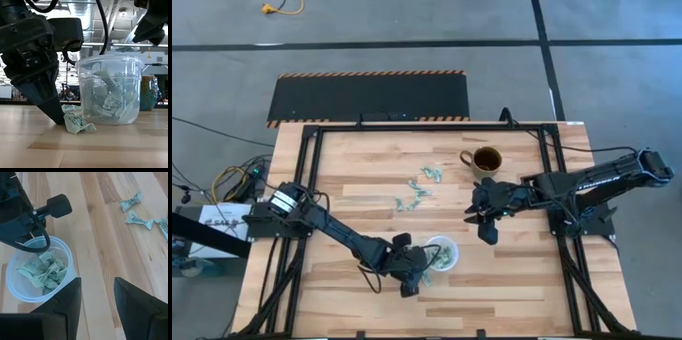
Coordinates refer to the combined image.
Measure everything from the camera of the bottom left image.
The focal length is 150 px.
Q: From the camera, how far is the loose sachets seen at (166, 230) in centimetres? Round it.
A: 29 centimetres
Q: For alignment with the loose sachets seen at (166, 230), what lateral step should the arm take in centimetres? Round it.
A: right by 15 centimetres
